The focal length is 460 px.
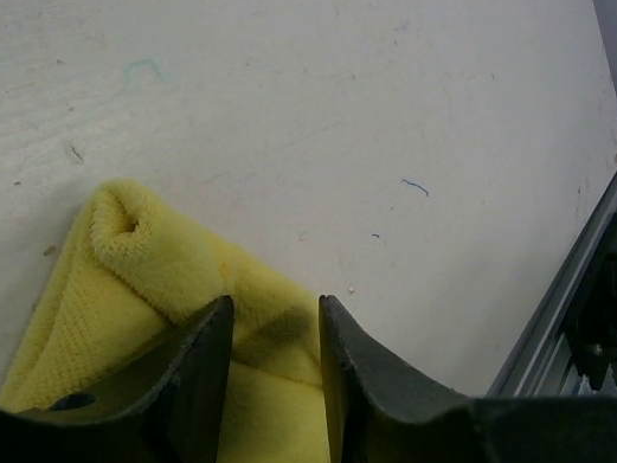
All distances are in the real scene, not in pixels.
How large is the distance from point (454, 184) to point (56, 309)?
222 mm

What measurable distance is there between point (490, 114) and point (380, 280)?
16.7cm

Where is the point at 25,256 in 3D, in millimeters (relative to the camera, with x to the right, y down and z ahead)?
(-76, 7, 122)

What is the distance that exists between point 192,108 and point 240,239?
0.163 ft

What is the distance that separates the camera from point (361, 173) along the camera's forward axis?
219 mm

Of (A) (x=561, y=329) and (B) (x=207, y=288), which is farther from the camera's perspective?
(A) (x=561, y=329)

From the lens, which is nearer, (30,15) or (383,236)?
(30,15)

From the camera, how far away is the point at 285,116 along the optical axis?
7.46 inches

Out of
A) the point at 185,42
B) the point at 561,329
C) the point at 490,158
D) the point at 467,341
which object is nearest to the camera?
the point at 185,42

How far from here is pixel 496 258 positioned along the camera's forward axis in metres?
0.301

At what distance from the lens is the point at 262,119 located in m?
0.181

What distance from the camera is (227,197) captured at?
167mm

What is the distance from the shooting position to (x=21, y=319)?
0.120 meters

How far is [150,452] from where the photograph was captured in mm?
62

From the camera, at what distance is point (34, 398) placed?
0.368 feet

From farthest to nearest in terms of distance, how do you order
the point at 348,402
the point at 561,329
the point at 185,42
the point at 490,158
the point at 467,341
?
the point at 561,329 > the point at 490,158 > the point at 467,341 > the point at 185,42 > the point at 348,402

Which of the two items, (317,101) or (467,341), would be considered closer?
(317,101)

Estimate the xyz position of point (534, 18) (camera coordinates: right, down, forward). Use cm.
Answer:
(19.2, -18.1, 38.9)

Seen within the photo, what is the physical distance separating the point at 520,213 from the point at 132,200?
287mm

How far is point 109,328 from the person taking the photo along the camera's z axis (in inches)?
4.76

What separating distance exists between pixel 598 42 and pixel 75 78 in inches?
22.54

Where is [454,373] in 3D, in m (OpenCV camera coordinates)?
(0.080, 0.078, 0.255)

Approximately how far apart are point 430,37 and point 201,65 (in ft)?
0.538
